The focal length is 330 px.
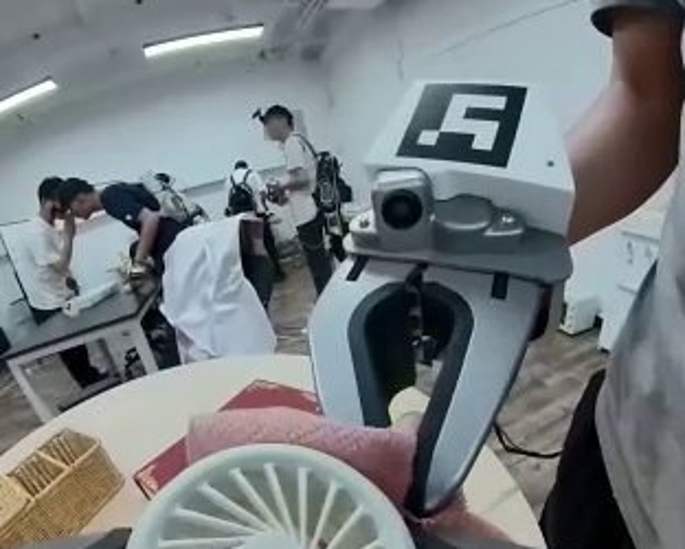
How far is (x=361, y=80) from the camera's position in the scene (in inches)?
163.86

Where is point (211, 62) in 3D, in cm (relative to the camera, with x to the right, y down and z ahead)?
(-160.1, -301.3, 422.1)

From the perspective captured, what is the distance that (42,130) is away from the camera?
3.28m

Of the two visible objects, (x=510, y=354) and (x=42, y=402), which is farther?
(x=42, y=402)

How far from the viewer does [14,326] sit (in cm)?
328.5

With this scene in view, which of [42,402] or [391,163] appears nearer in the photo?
[391,163]

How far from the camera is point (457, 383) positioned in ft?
0.37

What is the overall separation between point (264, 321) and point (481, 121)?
93.5cm

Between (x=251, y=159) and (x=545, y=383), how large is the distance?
4.40 meters

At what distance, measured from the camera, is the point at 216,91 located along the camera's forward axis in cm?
431.3

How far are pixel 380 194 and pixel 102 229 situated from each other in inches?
194.09

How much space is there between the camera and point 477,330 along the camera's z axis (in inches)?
5.00

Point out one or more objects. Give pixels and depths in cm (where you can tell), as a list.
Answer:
- wicker basket (27, 493)
- pink cloth (297, 433): 8.5 cm
- red book (266, 398): 50.8 cm
- round table (137, 411): 57.2 cm

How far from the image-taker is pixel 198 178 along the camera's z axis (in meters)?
4.39

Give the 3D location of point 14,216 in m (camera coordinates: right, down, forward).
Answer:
(-4.222, -1.108, 3.219)

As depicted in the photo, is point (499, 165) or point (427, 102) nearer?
point (499, 165)

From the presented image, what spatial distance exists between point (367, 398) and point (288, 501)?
48mm

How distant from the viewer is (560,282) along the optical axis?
0.14 metres
